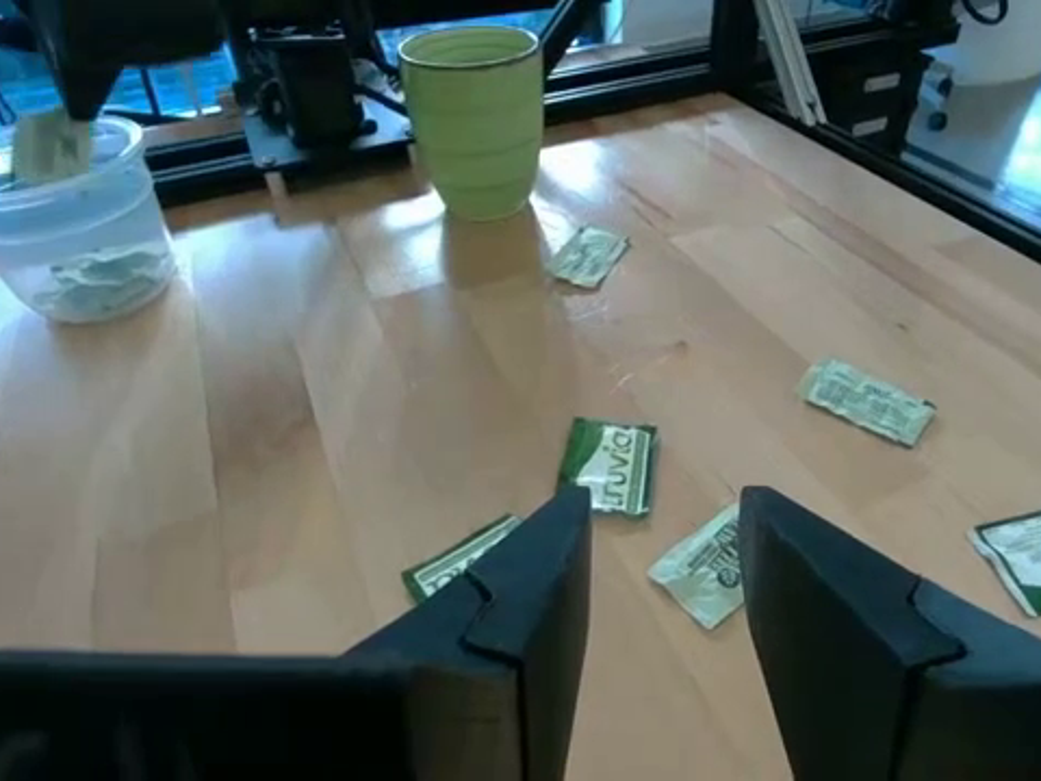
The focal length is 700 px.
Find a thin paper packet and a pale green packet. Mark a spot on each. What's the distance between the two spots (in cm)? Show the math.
Thin paper packet: at (838, 389), depth ≈ 34.4 cm
Pale green packet: at (582, 263), depth ≈ 43.7 cm
Difference across the image ≈ 14.8 cm
Depth difference = 43.7 - 34.4 = 9.3 cm
Straight-line distance = √(difference across the image² + depth difference²) = √(14.8² + 9.3²) = 17.5 cm
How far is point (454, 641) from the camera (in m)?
0.06
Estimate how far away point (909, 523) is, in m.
0.29
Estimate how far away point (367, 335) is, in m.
0.39
